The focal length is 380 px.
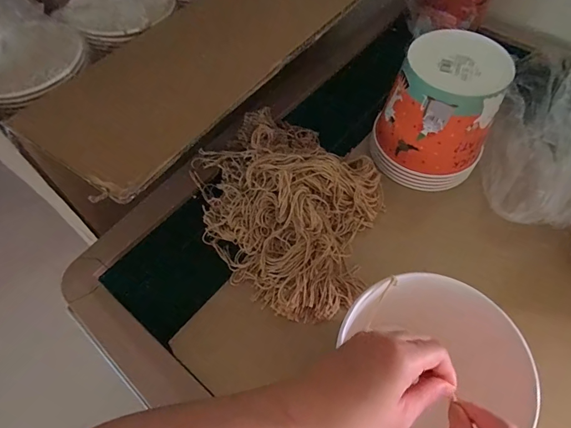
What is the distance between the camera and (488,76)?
1.532 ft

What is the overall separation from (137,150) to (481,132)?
510 mm

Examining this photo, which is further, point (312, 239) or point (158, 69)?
point (158, 69)

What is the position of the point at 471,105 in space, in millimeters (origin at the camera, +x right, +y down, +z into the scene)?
(222, -129, 451)

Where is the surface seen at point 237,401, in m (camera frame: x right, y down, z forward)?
(-0.036, 0.141, 0.285)

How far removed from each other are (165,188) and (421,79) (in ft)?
1.24

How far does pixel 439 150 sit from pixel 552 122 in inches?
7.31

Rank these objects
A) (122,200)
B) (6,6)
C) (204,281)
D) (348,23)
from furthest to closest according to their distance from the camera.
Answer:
(348,23) → (204,281) → (6,6) → (122,200)

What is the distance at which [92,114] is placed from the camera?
54.0 cm

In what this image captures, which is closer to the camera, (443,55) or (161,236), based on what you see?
(443,55)

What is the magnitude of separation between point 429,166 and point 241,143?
285mm

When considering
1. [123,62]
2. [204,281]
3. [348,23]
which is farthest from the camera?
[348,23]

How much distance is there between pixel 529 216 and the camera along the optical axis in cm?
49.9

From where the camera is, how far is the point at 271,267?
475 millimetres

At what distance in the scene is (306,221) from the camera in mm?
456

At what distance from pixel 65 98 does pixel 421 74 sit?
0.46 meters

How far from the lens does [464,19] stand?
26.41 inches

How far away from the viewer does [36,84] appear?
0.47 meters

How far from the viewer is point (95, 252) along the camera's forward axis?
0.52 meters

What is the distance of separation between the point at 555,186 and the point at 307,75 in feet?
1.39

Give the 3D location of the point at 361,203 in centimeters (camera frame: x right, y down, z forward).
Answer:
(10.2, -1.4, 50.8)

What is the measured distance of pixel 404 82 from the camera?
0.48m

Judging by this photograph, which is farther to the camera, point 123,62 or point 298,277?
point 123,62
